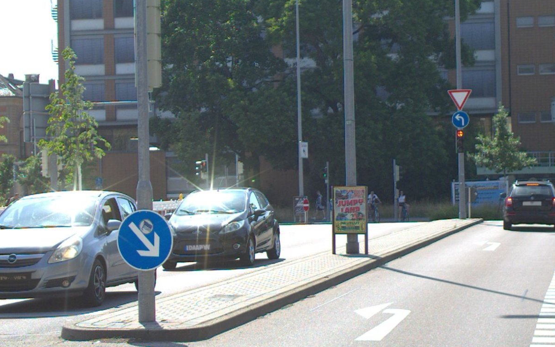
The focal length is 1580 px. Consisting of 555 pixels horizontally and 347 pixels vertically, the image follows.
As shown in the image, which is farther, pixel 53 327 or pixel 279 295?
pixel 279 295

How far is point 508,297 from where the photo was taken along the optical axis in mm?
20621

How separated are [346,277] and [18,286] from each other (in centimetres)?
551

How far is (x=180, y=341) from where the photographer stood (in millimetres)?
14967

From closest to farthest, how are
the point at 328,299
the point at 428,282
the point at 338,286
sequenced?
the point at 328,299 → the point at 338,286 → the point at 428,282

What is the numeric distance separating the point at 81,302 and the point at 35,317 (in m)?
1.87

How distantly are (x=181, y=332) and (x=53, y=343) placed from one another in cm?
122

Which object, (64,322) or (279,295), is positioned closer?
(64,322)

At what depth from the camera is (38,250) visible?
750 inches

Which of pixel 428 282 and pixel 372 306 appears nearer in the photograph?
pixel 372 306

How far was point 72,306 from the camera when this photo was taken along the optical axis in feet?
64.1

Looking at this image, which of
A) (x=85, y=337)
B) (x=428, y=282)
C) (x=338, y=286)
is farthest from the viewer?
(x=428, y=282)

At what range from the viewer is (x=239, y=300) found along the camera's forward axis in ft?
59.9

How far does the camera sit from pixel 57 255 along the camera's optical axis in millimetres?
18971

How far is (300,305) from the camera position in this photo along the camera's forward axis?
1897cm

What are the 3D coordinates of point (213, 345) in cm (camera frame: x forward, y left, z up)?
(1456, 59, -158)

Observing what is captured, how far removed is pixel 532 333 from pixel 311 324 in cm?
244

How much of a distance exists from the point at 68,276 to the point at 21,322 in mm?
1474

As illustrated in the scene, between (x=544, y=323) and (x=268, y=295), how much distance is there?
3.64 m

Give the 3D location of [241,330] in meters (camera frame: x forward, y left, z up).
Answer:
(15.92, 0.36, -1.58)

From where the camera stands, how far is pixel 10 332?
16750 mm

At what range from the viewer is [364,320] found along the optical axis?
17413 mm

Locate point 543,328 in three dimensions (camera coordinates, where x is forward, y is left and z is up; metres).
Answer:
(16.36, -2.75, -1.59)
